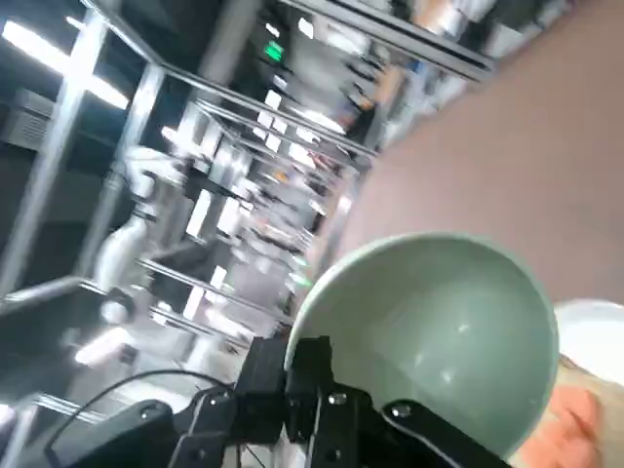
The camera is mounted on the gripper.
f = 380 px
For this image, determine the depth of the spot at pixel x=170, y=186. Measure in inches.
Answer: Around 48.6 inches.
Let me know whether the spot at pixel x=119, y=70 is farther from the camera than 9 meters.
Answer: no
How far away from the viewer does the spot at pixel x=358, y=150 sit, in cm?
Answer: It's 203.1 centimeters away.
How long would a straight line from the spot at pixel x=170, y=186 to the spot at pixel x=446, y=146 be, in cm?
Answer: They're about 86.5 centimeters apart.
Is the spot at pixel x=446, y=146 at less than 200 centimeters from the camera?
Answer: yes
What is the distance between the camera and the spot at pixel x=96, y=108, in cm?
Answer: I'd say 380.5 centimeters.
